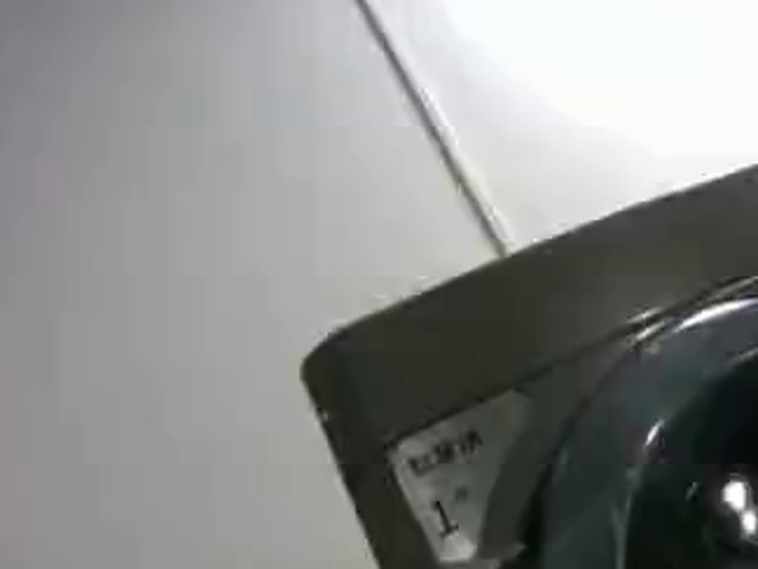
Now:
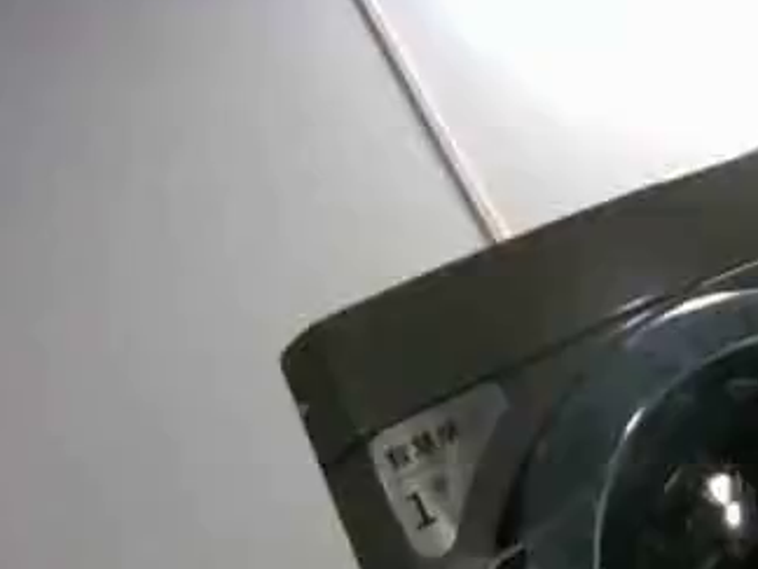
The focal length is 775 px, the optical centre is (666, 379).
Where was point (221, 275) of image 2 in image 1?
[235, 286]
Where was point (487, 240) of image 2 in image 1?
[498, 251]
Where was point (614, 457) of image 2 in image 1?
[635, 464]
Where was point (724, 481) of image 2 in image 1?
[743, 486]
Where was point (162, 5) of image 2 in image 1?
[177, 21]
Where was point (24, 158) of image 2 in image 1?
[42, 172]
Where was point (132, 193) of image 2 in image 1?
[147, 205]
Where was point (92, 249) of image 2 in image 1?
[108, 261]
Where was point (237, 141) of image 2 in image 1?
[250, 154]
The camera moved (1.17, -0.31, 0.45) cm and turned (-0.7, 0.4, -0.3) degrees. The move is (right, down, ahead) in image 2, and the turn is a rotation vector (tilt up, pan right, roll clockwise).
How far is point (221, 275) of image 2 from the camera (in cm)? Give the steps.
Same point in image 1: (235, 286)
Lens distortion: small
With the camera's turn undone = (235, 286) rotated by (0.7, -0.4, 0.3) degrees = (228, 274)
Disparity in x = 228 − 221 = 7 px, too small to triangulate
Estimated depth ≈ 164.0 cm
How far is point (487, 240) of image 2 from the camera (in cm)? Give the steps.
Same point in image 1: (498, 251)
Lens distortion: small
With the camera's turn undone = (498, 251) rotated by (0.7, -0.4, 0.3) degrees = (493, 240)
Disparity in x = 493 − 487 = 6 px, too small to triangulate
Estimated depth ≈ 178.8 cm
